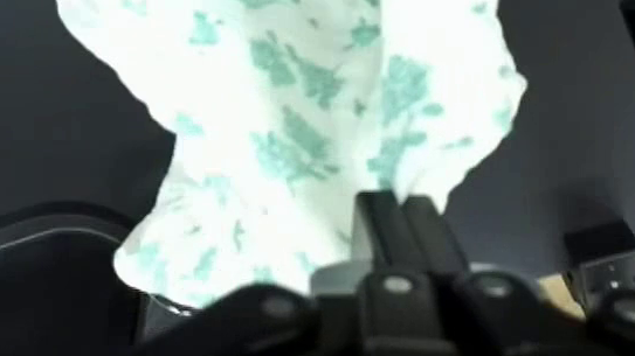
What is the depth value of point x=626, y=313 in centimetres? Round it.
12
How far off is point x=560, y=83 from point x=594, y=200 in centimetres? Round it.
10
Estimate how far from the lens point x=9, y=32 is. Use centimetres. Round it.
51
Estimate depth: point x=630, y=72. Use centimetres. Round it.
57
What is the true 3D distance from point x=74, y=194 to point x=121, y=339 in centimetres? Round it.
12
